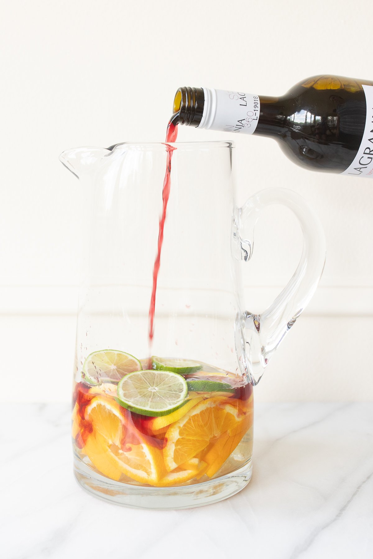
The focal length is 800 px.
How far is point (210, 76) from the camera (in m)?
0.788
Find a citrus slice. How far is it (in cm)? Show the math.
Position in the image: (119, 444)
Opposite edges: (87, 406), (153, 482)
Size in pixels = sqrt((153 - 87)**2 + (482 - 406)**2) = 101 px
Physical size ~ 7.0 cm
Depth = focal length * physical size / size in pixels = 800 * 7.0 / 101 = 55.4 cm
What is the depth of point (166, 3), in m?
0.777
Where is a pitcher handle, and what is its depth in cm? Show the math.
Position in the image: (292, 296)
Opposite edges: (256, 383), (292, 192)
Size in pixels = sqrt((292 - 256)**2 + (383 - 192)**2) = 194 px
Physical size ~ 14.4 cm
Depth = focal length * physical size / size in pixels = 800 * 14.4 / 194 = 59.4 cm
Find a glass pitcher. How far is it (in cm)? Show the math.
Position in the image: (197, 323)
Opposite edges: (160, 507), (183, 144)
Size in pixels = sqrt((183 - 160)**2 + (507 - 144)**2) = 364 px
Physical size ~ 25.9 cm
Depth = focal length * physical size / size in pixels = 800 * 25.9 / 364 = 56.9 cm
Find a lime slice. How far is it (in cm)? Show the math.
Position in the image: (152, 392)
Opposite edges: (117, 393), (187, 392)
Size in pixels = sqrt((187 - 117)**2 + (393 - 392)**2) = 70 px
Physical size ~ 4.8 cm
Depth = focal length * physical size / size in pixels = 800 * 4.8 / 70 = 54.9 cm
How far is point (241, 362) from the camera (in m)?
0.591
